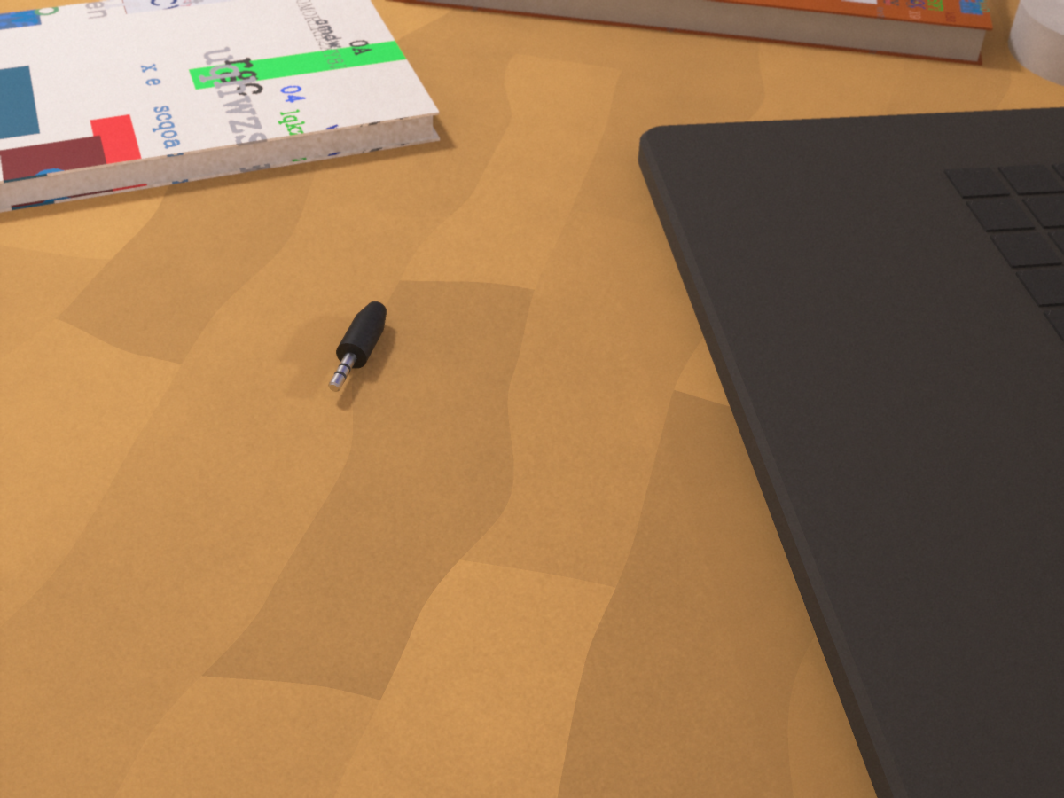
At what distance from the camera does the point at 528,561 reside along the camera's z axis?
0.306 metres

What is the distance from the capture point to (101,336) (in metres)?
0.364

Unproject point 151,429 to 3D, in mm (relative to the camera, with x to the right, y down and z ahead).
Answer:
(-101, 8, 336)

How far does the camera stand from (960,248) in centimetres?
38.8

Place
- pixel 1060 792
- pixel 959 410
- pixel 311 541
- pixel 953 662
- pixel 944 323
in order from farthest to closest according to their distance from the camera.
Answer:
pixel 944 323 > pixel 959 410 > pixel 311 541 > pixel 953 662 > pixel 1060 792

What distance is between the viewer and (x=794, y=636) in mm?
292

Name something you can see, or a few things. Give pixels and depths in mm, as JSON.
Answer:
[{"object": "plug", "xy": [358, 341], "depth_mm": 352}]

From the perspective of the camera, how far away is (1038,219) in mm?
400

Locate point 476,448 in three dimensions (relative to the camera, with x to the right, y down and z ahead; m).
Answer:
(-0.015, 0.013, 0.334)

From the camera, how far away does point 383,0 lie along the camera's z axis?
53.1 cm

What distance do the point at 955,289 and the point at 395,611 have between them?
19.3 centimetres

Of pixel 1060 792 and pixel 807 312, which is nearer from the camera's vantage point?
pixel 1060 792

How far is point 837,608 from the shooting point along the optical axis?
0.283m

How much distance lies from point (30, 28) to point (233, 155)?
4.67 inches

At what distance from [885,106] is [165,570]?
12.56 inches

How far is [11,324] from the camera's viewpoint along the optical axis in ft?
1.202

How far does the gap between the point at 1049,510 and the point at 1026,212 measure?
0.134m

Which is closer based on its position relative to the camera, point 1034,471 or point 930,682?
point 930,682
